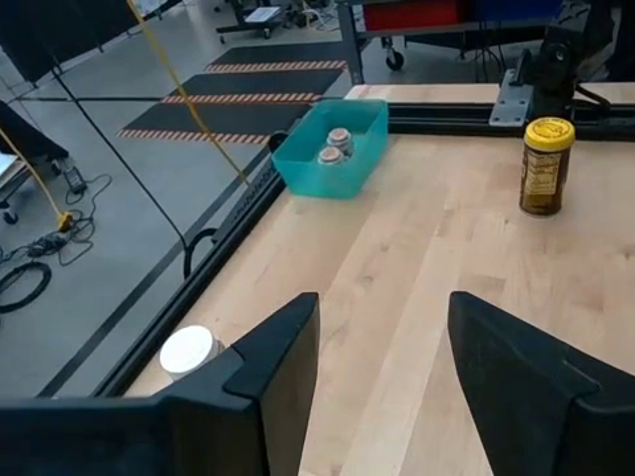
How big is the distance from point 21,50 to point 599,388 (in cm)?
569.5

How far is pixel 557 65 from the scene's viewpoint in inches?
21.18

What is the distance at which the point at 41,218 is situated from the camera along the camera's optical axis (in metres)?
2.580

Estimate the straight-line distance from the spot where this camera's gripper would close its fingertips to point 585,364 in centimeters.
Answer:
5.1

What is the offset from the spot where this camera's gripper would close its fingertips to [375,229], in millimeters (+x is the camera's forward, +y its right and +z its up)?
(453, 60, 31)

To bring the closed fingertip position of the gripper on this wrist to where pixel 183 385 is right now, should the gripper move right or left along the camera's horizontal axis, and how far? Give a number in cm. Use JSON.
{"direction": "left", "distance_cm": 3.6}

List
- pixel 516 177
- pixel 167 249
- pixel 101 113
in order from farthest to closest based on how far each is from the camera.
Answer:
pixel 101 113 → pixel 167 249 → pixel 516 177

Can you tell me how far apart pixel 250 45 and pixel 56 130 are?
182.8cm

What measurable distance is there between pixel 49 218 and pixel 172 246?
1.010m

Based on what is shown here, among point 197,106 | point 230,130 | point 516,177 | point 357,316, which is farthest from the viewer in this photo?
point 197,106

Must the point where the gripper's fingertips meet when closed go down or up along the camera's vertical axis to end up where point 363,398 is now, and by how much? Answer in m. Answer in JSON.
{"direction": "down", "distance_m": 0.129}

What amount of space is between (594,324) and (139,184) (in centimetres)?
260.1

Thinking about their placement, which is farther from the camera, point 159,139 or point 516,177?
point 159,139

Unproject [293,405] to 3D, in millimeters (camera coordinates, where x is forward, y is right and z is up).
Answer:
(79, -4, -31)

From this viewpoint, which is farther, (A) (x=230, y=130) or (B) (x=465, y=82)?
(A) (x=230, y=130)

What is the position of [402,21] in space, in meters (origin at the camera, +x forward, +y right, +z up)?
(2.236, 0.451, 1.140)

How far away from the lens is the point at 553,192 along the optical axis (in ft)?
1.578

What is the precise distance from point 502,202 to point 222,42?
4.397 metres

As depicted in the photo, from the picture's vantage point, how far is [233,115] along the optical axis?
300.9cm

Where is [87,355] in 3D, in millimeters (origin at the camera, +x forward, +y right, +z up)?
(1685, -882, -451)

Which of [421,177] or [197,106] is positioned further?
[197,106]

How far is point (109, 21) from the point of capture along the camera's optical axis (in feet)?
16.853

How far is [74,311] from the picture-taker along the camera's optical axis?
1.900m

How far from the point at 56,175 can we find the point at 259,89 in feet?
4.967

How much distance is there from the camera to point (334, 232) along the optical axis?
57.8 cm

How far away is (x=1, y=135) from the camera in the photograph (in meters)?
2.505

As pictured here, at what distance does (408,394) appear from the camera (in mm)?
385
